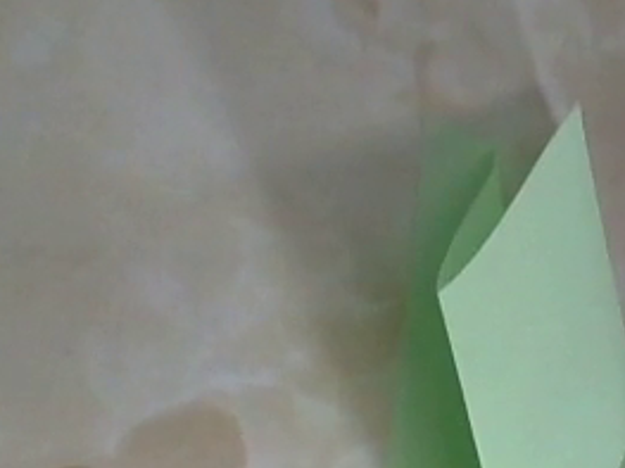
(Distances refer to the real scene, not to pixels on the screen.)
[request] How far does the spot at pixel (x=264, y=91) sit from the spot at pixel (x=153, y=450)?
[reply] 0.071 metres.
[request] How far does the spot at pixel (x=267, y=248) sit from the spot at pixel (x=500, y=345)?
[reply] 0.048 metres.
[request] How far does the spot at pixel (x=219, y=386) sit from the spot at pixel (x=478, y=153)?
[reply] 0.090 metres.
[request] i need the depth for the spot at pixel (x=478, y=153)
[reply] 0.221 metres.
